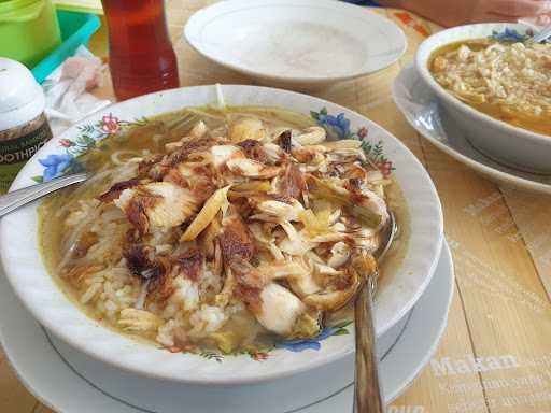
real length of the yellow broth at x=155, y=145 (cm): 19.0
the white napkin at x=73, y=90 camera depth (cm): 50.0
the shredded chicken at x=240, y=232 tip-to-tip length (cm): 14.8
